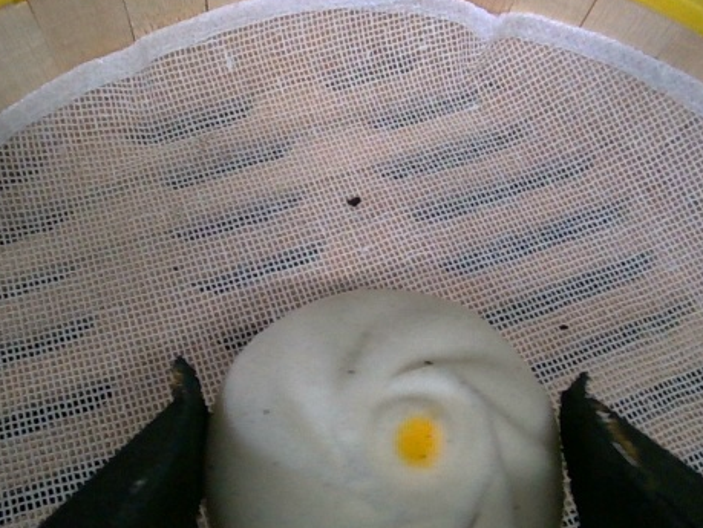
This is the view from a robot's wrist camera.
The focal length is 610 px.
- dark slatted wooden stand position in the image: Not in frame
